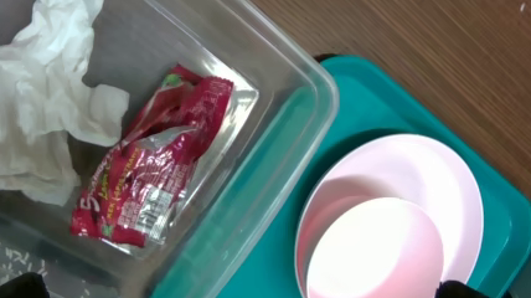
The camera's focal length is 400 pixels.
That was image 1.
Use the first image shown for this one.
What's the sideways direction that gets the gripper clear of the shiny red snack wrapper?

Right

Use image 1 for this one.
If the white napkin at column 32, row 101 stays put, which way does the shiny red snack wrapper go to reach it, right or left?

Left

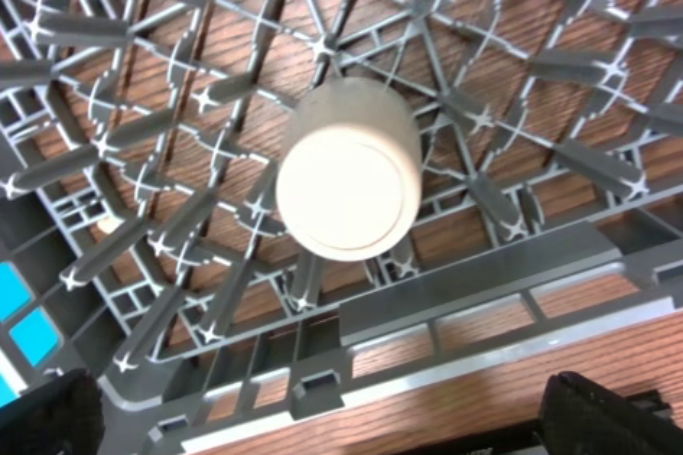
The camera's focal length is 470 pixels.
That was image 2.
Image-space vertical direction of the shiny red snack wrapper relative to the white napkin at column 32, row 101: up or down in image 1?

Down

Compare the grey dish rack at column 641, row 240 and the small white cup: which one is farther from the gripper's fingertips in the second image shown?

The grey dish rack

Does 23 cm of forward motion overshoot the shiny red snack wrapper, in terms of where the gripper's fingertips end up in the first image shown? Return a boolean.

True

